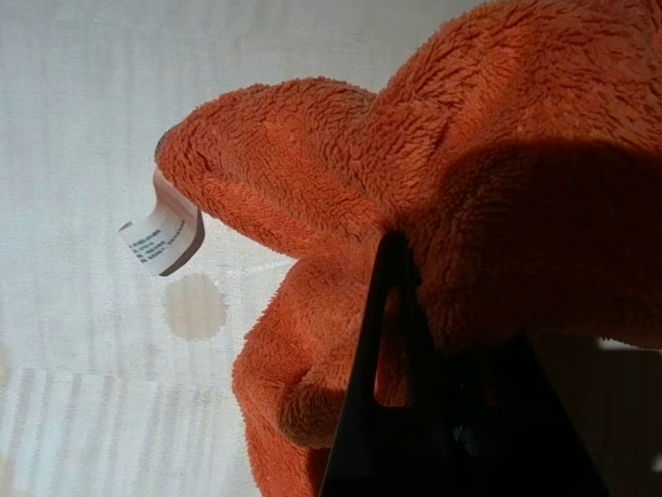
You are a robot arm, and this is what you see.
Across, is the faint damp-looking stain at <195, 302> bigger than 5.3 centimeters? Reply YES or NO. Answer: NO.
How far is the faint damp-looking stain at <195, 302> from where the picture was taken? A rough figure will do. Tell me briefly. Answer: 20 centimeters, roughly.
